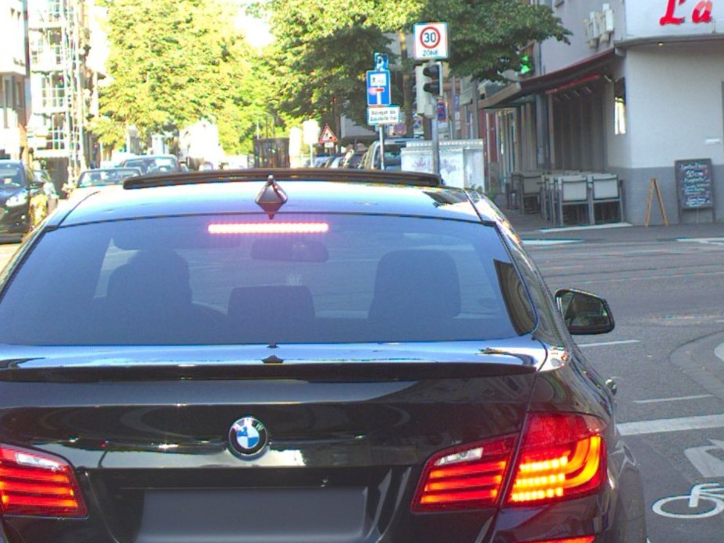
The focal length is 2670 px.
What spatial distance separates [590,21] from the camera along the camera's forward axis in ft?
194

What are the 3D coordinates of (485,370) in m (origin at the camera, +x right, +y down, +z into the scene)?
(0.26, 0.21, 5.65)

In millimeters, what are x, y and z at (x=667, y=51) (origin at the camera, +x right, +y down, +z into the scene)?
(5349, -3828, 46680)

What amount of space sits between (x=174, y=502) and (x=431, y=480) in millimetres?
557

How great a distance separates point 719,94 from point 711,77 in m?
0.31

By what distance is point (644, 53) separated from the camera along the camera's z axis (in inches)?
1845

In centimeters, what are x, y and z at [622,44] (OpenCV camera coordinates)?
(507, -438, 5181)

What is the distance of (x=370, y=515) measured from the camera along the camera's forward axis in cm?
578

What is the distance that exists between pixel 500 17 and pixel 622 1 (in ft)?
10.4

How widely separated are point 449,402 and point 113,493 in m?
0.75

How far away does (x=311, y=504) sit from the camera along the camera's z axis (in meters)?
5.79

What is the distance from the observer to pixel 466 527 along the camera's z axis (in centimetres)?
570

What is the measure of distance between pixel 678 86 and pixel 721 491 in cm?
3566

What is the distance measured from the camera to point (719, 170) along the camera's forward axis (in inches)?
1839

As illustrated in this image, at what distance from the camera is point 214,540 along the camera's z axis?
5733mm

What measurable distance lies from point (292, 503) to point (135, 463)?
0.35 m

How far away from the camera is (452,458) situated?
5787 millimetres

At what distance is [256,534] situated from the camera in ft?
19.0
